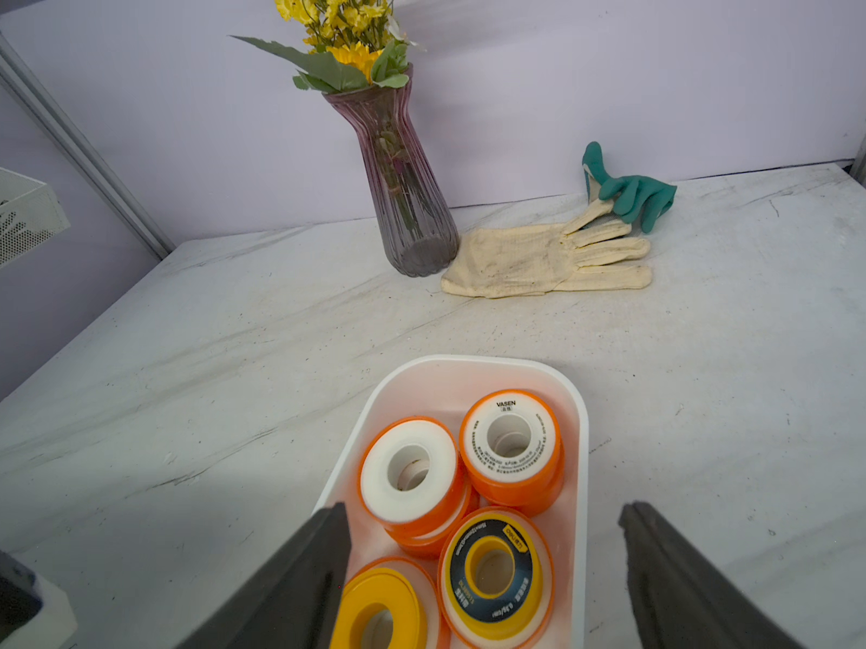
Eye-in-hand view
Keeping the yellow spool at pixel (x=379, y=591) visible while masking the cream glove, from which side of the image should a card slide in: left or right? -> right
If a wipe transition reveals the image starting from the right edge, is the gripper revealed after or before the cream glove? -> after
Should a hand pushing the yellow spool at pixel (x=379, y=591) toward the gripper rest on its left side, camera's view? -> yes
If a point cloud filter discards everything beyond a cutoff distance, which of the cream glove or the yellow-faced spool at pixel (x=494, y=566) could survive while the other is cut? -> the yellow-faced spool
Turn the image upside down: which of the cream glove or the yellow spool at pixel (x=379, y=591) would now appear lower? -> the cream glove
